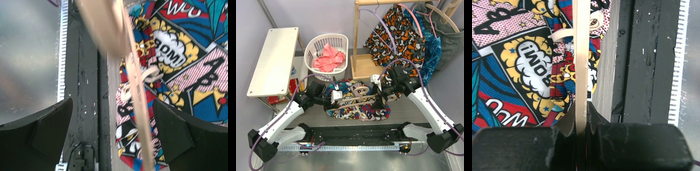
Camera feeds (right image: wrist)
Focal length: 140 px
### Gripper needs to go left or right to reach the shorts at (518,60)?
left

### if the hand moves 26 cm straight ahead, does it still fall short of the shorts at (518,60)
no

